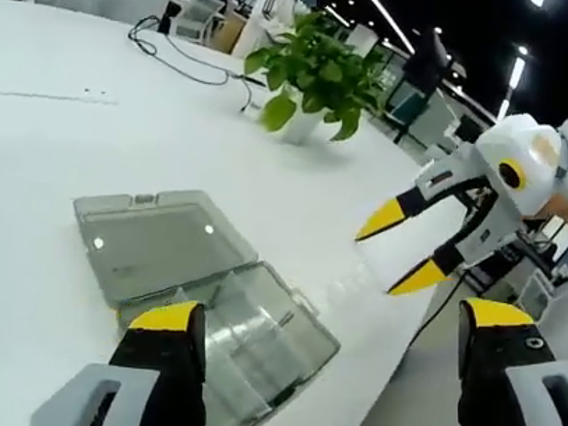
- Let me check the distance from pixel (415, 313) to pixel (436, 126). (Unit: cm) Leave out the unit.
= 554.9
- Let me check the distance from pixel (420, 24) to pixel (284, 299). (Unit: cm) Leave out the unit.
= 568.9
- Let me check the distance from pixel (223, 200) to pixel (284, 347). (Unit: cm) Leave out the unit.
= 22.9
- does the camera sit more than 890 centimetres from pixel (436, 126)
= No.
